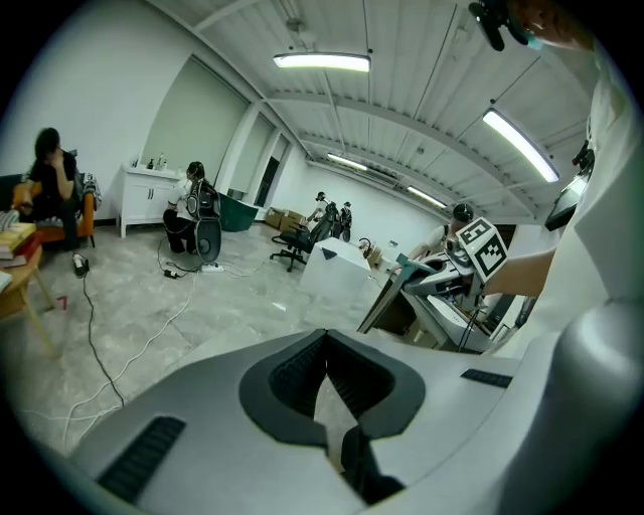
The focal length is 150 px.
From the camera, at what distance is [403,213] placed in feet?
14.615

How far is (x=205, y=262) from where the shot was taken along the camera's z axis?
1314 mm

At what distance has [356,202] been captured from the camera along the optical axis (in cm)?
473.0

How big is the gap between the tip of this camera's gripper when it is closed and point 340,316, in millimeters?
1630

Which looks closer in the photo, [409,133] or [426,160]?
[409,133]

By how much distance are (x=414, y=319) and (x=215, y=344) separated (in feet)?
5.119

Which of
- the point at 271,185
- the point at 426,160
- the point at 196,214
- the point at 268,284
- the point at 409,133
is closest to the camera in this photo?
the point at 196,214

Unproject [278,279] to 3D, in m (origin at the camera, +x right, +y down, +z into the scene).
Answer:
(-0.550, 0.275, 1.818)

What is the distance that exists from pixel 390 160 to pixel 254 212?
138.00 inches

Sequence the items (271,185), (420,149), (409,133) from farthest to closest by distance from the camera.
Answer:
(271,185) > (420,149) > (409,133)

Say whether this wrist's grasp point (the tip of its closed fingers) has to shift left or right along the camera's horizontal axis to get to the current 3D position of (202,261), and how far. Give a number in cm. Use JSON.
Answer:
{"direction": "left", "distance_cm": 119.7}

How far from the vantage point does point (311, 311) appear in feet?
4.922

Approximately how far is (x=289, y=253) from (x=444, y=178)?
3758mm

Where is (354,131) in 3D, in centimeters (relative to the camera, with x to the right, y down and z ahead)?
(68.5, -272.7, 271.5)

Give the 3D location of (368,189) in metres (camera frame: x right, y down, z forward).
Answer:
(1.473, -2.171, 4.566)

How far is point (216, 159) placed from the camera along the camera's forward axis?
223.6 cm

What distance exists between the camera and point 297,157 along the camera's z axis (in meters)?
4.276

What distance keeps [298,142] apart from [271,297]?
459.4 centimetres

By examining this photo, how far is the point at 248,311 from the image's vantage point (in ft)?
3.736

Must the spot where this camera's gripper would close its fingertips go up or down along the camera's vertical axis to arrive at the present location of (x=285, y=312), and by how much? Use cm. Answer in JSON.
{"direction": "down", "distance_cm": 45.6}

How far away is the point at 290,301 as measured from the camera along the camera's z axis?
151.1 centimetres

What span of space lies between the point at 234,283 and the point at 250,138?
10.453 ft

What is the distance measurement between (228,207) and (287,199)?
109.56 inches

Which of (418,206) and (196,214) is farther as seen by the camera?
(418,206)

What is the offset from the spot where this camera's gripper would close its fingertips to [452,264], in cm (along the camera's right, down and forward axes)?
(23.2, -4.0, 12.3)

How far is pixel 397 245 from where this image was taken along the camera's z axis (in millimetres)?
4655
